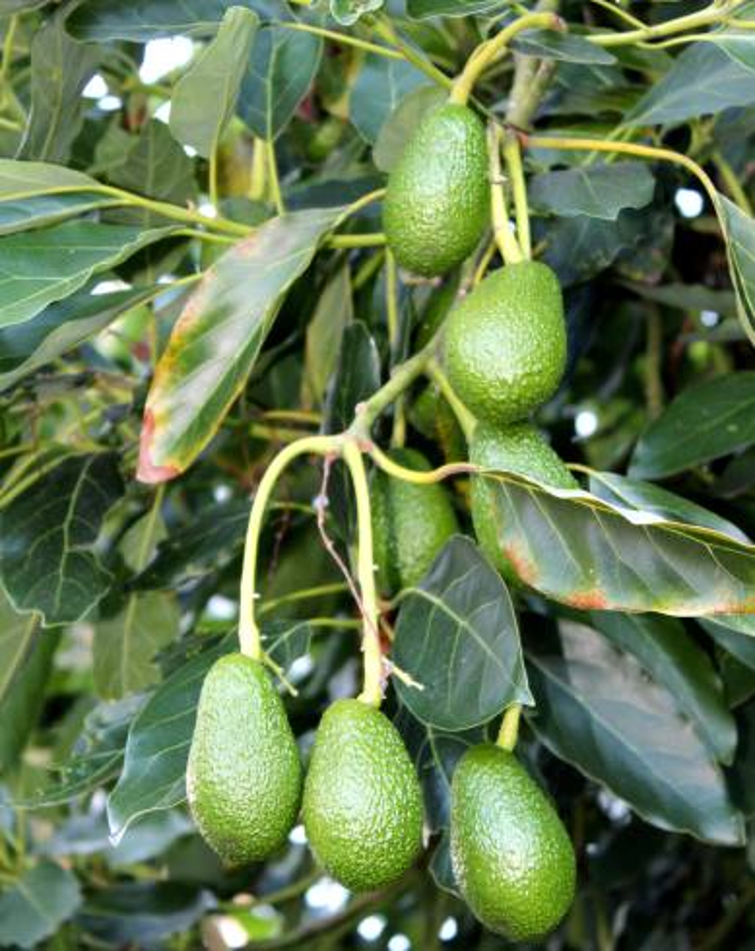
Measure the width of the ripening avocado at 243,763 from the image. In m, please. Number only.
0.05
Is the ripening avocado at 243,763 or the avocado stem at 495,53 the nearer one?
ripening avocado
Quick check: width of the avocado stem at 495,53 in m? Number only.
0.01
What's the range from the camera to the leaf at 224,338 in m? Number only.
1.24
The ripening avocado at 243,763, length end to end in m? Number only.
0.09
